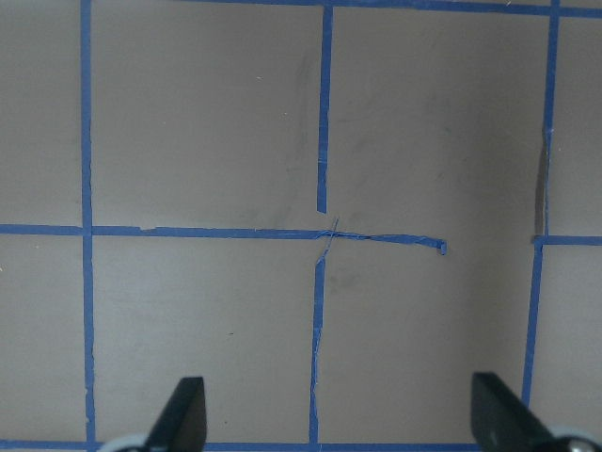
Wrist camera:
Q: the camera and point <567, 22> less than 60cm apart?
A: Yes.
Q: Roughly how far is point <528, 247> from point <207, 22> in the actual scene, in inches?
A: 16.0in.
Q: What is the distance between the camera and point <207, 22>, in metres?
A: 0.434m.
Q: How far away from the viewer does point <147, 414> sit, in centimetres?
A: 47.5cm.
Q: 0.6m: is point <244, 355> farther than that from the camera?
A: No.
